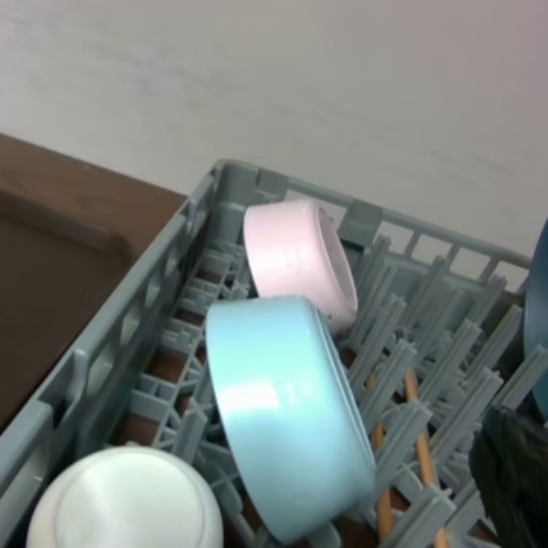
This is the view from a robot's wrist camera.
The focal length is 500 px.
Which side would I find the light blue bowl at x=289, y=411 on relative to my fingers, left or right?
From what I can see, right.

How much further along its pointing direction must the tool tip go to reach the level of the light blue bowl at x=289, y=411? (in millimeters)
The light blue bowl at x=289, y=411: 84 millimeters.

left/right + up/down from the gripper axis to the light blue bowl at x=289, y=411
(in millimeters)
Shift 26 millimeters right and 61 millimeters down.

